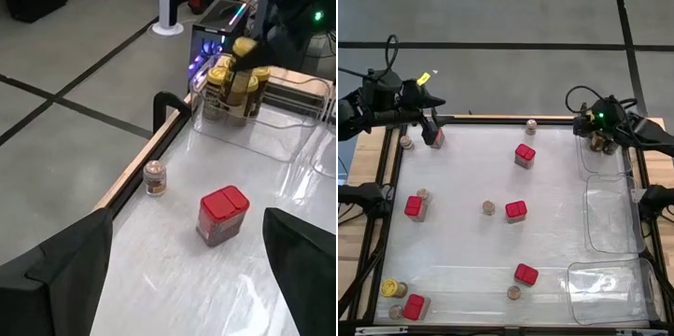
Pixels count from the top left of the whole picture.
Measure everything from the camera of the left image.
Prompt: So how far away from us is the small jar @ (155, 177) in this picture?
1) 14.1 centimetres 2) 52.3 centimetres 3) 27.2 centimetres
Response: 2

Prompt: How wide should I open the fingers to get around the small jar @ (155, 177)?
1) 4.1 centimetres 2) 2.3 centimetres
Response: 1

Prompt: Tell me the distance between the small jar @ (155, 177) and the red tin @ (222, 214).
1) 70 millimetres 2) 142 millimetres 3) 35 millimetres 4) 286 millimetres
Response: 2

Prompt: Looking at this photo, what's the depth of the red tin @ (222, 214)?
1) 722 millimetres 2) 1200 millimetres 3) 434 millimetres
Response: 3

